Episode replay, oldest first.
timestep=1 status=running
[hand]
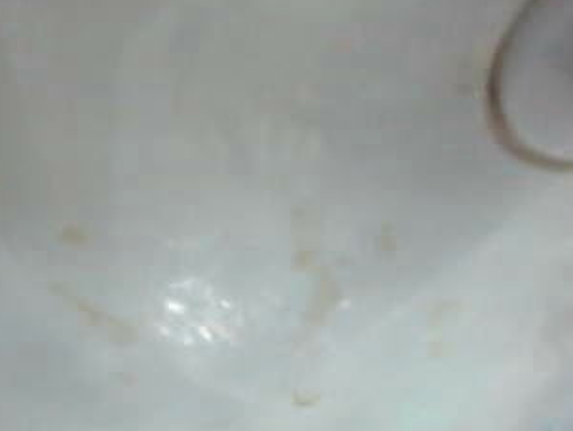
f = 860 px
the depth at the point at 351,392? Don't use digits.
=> Thirteen centimetres.
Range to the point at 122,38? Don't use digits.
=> Eight centimetres.
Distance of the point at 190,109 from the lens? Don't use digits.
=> Eight centimetres.
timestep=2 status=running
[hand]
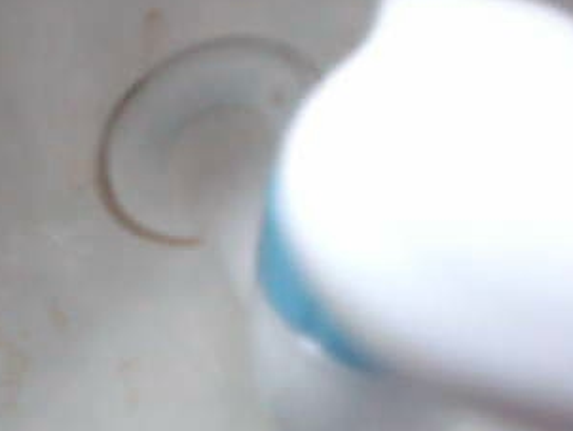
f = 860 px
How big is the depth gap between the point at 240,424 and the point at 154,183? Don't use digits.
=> Four centimetres.
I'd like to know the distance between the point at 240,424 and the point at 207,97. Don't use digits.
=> Seven centimetres.
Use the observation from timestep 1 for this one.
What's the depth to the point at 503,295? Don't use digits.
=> Twelve centimetres.
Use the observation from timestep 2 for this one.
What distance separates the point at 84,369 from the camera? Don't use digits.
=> Thirteen centimetres.
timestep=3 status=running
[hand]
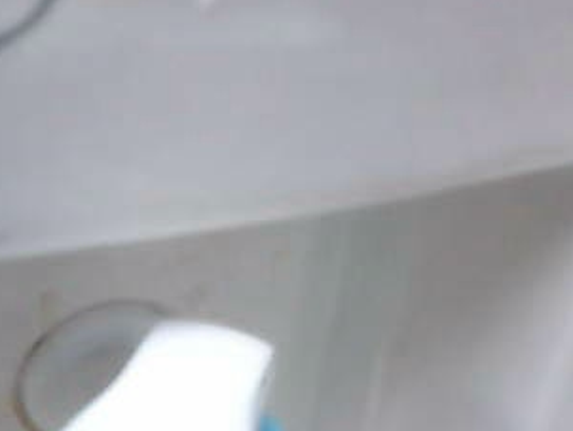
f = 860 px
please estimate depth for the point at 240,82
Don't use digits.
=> Nine centimetres.
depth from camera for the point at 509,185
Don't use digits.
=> Fourteen centimetres.
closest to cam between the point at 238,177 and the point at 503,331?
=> The point at 238,177.
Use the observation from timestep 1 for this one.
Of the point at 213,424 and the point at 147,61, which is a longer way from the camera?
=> The point at 213,424.
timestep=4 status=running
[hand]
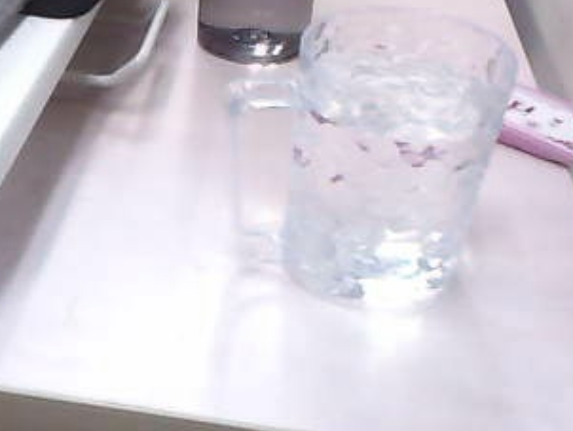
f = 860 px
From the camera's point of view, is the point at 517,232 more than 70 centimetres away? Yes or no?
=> No.
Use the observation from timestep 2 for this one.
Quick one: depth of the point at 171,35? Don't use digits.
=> Ten centimetres.
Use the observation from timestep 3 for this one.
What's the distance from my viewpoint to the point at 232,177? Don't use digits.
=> Nine centimetres.
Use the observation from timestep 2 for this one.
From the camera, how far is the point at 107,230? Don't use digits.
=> Twelve centimetres.
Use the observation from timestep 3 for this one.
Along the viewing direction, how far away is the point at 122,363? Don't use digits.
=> Fifteen centimetres.
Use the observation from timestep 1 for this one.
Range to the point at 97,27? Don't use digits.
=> Seven centimetres.
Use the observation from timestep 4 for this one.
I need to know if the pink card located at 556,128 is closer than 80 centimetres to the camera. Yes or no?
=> Yes.
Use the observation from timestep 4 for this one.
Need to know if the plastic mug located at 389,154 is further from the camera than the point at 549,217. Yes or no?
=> No.
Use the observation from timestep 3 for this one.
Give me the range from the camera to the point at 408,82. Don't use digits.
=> Ten centimetres.
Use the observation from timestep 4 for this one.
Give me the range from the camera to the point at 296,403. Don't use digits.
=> Thirty-one centimetres.
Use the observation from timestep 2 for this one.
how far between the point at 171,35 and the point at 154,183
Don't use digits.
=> Two centimetres.
